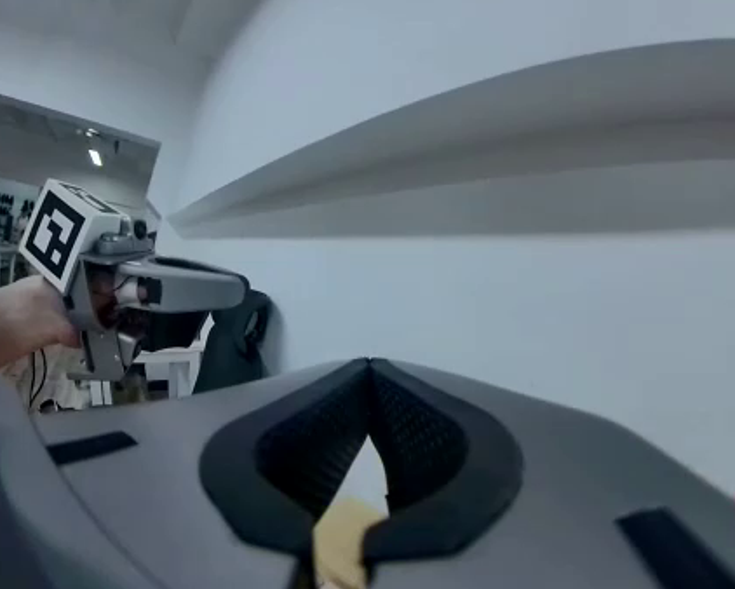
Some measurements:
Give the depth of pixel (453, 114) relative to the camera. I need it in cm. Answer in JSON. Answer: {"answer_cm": 30.1}
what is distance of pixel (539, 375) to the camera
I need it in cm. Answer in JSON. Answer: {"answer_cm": 34.9}
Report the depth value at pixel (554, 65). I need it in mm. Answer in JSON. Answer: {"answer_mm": 171}
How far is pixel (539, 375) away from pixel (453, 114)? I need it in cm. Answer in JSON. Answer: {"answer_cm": 39.9}
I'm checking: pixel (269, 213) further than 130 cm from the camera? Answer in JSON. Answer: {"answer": false}
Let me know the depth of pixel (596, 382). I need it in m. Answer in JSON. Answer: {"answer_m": 0.295}
